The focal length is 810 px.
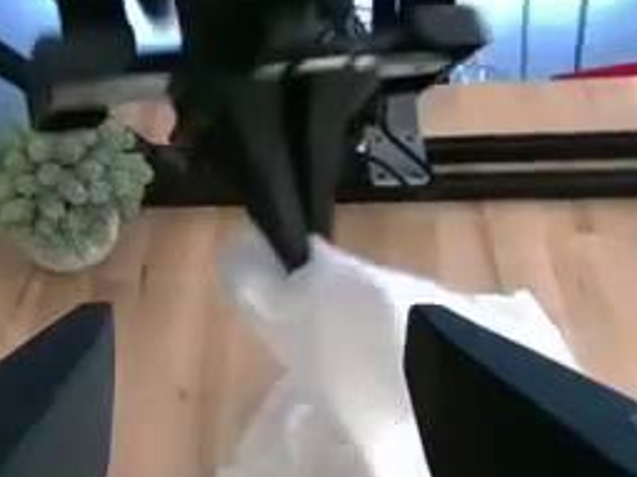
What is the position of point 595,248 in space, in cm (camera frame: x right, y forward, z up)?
(22.7, 72.6, -0.7)

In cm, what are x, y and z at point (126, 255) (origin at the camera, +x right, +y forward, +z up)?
(-17.7, 72.6, -1.6)

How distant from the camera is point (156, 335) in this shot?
660mm

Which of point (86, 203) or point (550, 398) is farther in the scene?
point (86, 203)

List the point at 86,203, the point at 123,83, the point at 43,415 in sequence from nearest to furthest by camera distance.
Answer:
the point at 43,415, the point at 123,83, the point at 86,203

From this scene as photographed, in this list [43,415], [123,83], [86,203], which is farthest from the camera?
[86,203]

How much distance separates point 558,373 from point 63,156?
2.031 feet

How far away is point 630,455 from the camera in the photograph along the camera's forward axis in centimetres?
7.0

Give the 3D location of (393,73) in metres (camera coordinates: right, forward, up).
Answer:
(0.029, 0.341, 0.068)

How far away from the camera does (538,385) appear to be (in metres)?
0.084

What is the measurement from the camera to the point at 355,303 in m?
0.293

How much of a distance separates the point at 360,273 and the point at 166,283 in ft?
1.435

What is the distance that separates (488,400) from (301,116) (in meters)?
0.226

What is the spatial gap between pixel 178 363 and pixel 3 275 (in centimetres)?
20.1

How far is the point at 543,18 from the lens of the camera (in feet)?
8.572

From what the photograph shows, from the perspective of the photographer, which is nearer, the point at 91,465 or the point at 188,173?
the point at 91,465

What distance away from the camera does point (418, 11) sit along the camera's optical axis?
0.327 meters

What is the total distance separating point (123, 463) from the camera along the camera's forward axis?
0.574 metres

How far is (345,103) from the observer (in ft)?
1.006

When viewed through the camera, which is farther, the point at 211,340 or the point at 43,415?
the point at 211,340

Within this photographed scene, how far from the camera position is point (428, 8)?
0.325m

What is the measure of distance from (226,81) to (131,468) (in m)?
0.380

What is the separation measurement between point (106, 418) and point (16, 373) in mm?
20
